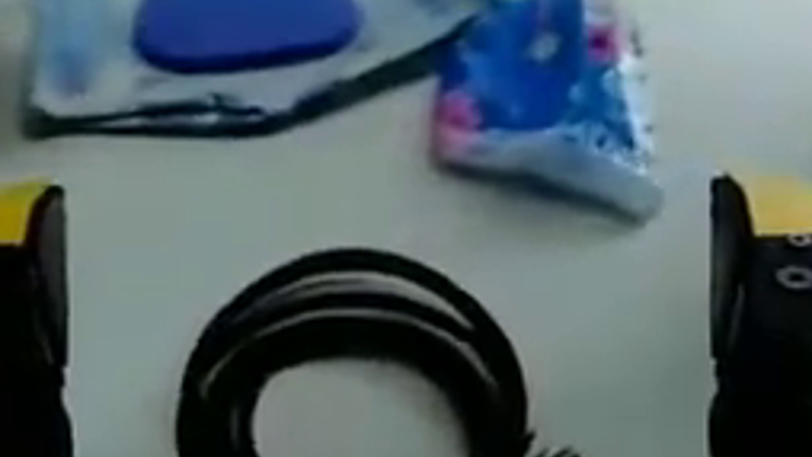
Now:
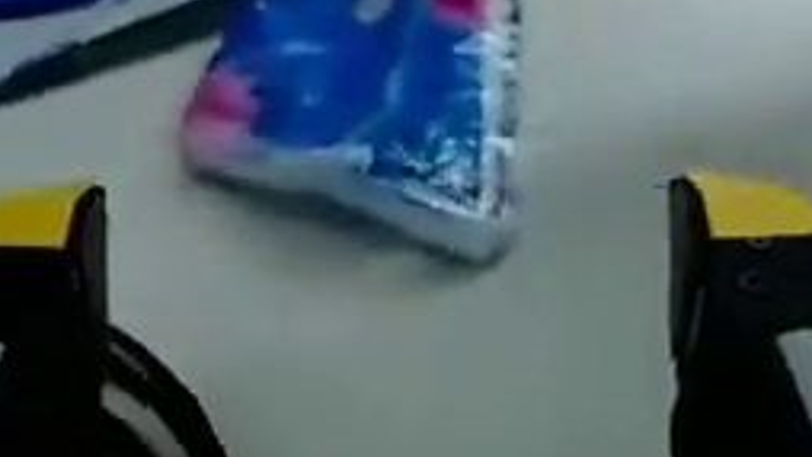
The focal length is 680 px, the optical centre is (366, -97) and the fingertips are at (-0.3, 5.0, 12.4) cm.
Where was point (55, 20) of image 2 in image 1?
[309, 67]
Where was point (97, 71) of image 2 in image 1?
[347, 103]
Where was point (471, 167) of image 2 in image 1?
[628, 153]
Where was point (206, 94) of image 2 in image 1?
[442, 113]
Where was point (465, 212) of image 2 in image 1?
[632, 177]
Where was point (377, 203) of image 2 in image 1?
[576, 176]
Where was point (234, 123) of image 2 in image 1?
[466, 130]
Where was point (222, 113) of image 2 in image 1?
[457, 124]
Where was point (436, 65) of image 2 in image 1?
[595, 86]
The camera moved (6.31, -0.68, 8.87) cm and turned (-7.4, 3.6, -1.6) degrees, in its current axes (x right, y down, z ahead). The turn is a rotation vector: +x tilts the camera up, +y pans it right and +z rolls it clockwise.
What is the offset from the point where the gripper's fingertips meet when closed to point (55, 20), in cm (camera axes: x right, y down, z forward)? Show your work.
Same point in image 1: (309, 67)
Lens distortion: too large to triangulate
Depth ≈ 21.7 cm
Right of the camera ≈ -10.8 cm
Down from the camera ≈ 4.1 cm
Offset = (right, down, depth) - fingertips = (-10.8, 4.1, 21.7) - (-0.3, 5.0, 12.4) = (-10.5, -0.9, 9.3) cm
If I closed now, would that point be between the fingertips? no
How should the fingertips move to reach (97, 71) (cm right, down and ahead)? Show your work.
Same point in image 1: (347, 103)
Lens distortion: too large to triangulate
Depth ≈ 21.2 cm
Right of the camera ≈ -9.1 cm
Down from the camera ≈ 5.7 cm
Offset = (right, down, depth) - fingertips = (-9.1, 5.7, 21.2) - (-0.3, 5.0, 12.4) = (-8.8, 0.7, 8.8) cm
If I closed now, would that point be between the fingertips? no
